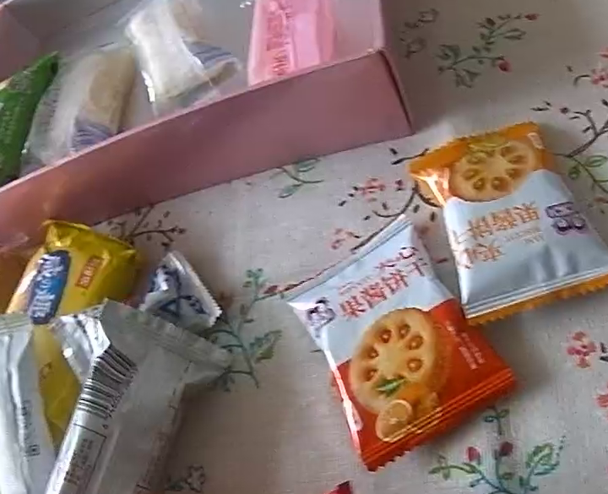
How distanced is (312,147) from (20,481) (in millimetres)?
168

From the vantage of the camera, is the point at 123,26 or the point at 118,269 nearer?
the point at 118,269

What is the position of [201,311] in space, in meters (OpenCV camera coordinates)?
(-0.037, 0.022, 0.224)

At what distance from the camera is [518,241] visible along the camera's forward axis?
180 millimetres

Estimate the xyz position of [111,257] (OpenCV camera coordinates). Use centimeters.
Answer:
(-7.5, 0.2, 24.1)

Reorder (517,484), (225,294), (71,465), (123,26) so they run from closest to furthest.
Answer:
(517,484), (71,465), (225,294), (123,26)

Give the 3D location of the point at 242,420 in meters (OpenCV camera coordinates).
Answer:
(-0.020, 0.057, 0.201)

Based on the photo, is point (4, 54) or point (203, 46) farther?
point (4, 54)

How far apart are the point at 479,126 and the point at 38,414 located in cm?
19.3

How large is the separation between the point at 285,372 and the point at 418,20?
16.7 centimetres

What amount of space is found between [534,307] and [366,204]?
72 millimetres

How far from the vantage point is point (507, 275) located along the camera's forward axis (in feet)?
0.582

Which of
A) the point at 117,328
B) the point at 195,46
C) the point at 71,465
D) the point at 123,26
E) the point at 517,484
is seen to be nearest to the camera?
the point at 517,484

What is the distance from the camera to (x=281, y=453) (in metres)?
0.190

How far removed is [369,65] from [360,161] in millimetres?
43

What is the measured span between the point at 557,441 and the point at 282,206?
13.2cm

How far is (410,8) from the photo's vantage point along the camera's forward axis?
274 millimetres

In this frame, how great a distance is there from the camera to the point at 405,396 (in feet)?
0.572

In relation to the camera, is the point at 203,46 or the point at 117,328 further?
the point at 203,46

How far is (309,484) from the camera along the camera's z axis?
7.12 inches

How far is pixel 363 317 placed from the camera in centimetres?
19.1

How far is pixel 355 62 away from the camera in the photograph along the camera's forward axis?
0.206 m

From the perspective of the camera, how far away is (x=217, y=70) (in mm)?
277
